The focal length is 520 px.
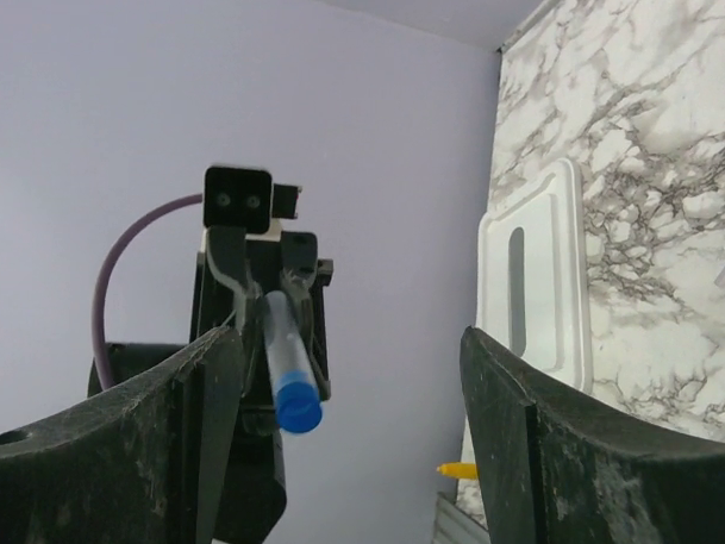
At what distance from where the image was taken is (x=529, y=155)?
0.705 meters

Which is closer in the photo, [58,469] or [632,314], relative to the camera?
[58,469]

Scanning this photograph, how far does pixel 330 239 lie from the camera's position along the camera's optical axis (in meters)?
0.788

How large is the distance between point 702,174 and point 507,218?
11.52 inches

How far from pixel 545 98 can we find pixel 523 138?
2.49 inches

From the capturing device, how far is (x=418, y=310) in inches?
31.92

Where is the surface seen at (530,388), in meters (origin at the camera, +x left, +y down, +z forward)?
(-0.031, 0.022, 0.095)

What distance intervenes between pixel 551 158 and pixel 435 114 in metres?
0.266

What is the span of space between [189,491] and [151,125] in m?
0.734

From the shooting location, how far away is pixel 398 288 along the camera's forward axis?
2.646 feet

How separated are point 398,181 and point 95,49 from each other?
0.477m

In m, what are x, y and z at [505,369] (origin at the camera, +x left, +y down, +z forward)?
(-0.029, 0.020, 0.105)

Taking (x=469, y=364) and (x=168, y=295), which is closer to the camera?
(x=469, y=364)

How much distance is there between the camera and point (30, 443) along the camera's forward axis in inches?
2.71

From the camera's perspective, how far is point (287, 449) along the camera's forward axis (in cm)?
73.9

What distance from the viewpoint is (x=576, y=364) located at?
1.721ft

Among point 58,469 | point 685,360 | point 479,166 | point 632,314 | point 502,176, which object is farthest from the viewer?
point 479,166

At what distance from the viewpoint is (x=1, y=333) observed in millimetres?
664

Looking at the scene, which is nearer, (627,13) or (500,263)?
(627,13)

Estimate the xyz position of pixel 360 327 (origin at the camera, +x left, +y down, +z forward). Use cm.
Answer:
(0.3, 8.5, 78.5)

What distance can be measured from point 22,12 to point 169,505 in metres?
0.853

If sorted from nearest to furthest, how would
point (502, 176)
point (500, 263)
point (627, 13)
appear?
point (627, 13) < point (500, 263) < point (502, 176)

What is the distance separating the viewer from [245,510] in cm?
34.9
